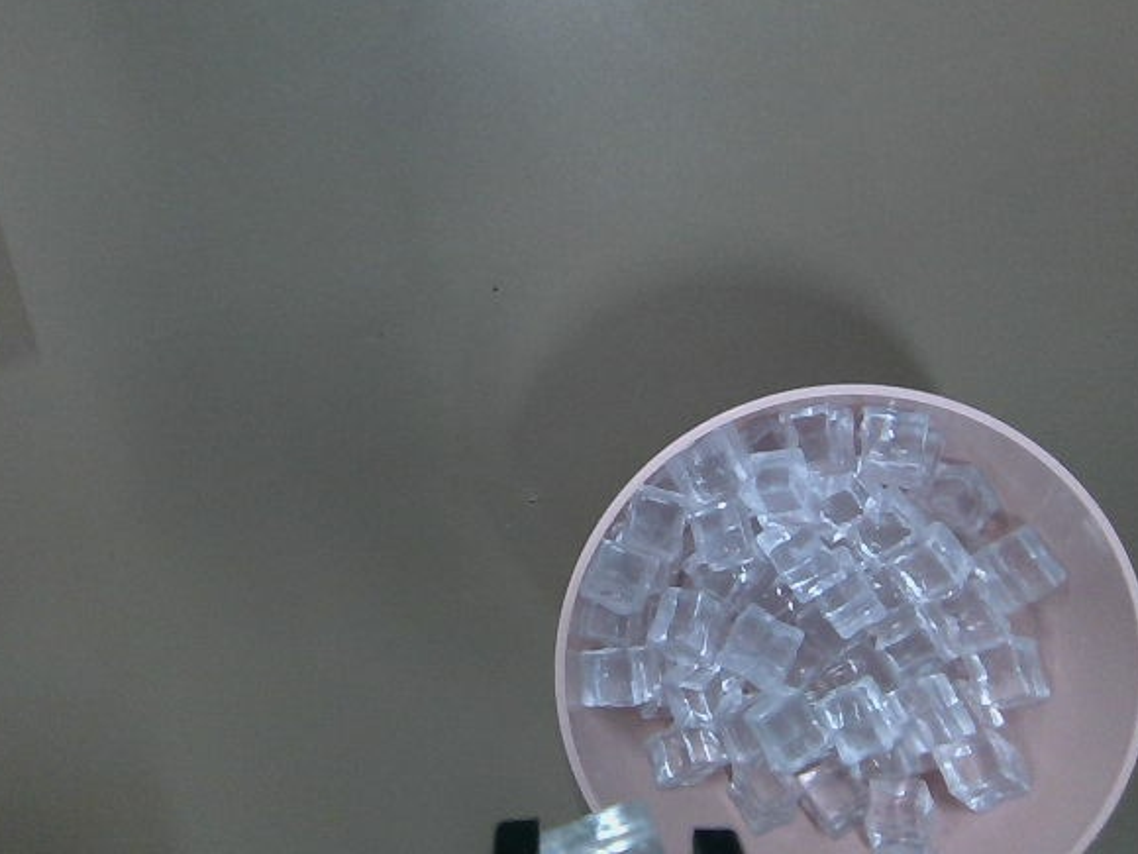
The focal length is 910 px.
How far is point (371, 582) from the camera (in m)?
0.411
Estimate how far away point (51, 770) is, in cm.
42.4
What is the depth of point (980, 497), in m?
0.340
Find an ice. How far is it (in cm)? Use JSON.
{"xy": [983, 770], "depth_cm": 33.9}
